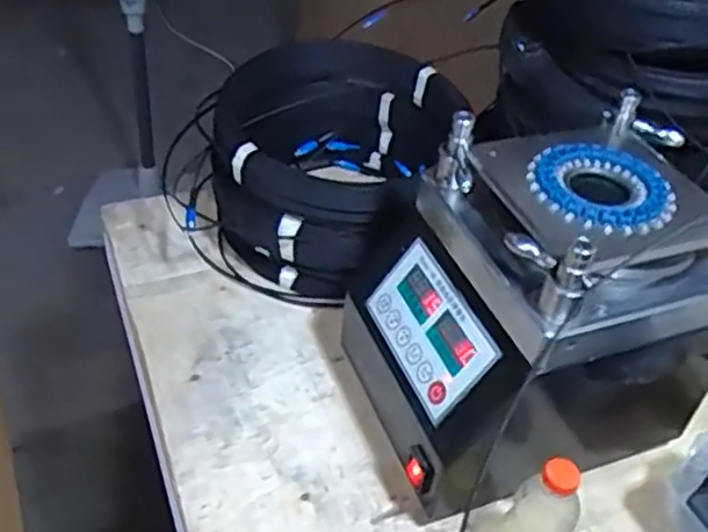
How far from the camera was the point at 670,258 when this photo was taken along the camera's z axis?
0.596m

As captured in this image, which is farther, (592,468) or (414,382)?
(592,468)

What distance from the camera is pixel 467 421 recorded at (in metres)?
0.612

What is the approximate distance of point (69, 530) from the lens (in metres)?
1.533

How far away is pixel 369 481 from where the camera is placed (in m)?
0.714

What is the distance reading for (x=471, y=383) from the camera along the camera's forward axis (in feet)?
1.998

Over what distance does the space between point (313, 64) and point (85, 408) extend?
101.7cm

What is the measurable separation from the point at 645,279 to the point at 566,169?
4.50 inches

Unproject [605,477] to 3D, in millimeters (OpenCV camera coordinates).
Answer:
(247, 208, 744)

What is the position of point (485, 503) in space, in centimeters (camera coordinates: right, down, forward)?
(12.3, 22.2, 70.7)

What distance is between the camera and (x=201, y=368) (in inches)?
31.23

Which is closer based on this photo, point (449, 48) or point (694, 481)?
point (694, 481)

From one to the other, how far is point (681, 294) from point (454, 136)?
0.733 ft

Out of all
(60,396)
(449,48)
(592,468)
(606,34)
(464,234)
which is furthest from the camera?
(60,396)

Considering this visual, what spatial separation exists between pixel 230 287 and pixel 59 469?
926mm

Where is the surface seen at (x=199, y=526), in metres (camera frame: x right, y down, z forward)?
(-0.136, 0.229, 0.663)

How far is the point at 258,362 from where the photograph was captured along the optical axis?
0.809m

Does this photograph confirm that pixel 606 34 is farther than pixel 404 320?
Yes

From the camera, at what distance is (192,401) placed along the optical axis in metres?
0.765

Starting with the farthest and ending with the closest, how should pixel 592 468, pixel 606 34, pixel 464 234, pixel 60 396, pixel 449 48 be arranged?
pixel 60 396
pixel 449 48
pixel 606 34
pixel 592 468
pixel 464 234

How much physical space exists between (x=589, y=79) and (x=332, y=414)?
1.610 ft

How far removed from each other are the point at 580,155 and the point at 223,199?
40.8 centimetres

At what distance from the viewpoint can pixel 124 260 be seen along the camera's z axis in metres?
0.927
